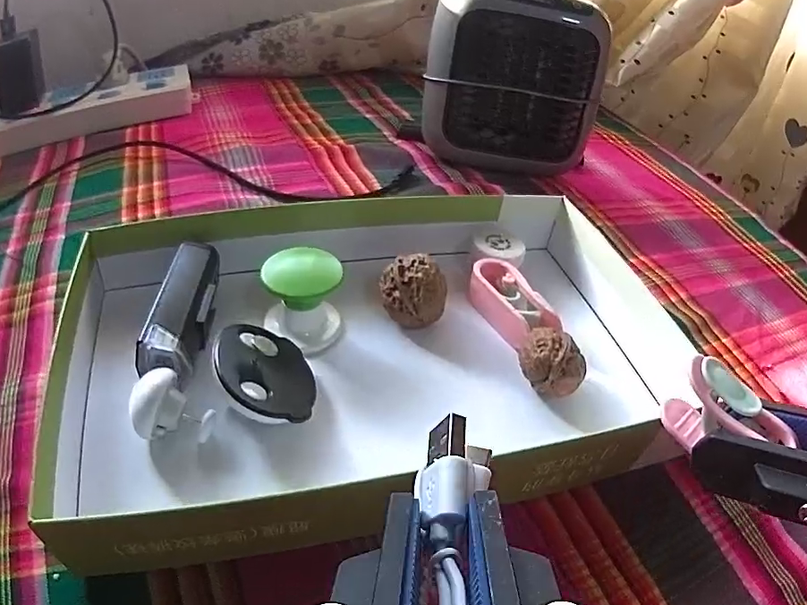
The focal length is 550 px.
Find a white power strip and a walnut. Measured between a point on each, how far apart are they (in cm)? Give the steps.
White power strip: at (149, 96), depth ≈ 35.4 cm
Walnut: at (412, 282), depth ≈ 22.6 cm
Difference in the image plane ≈ 28.2 cm
Depth difference = 35.4 - 22.6 = 12.8 cm
Straight-line distance = √(difference in the image plane² + depth difference²) = √(28.2² + 12.8²) = 31.0 cm
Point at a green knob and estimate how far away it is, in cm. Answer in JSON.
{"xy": [303, 278], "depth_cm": 20.5}
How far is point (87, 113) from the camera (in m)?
0.33
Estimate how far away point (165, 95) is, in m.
0.36
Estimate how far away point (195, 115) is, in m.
0.38
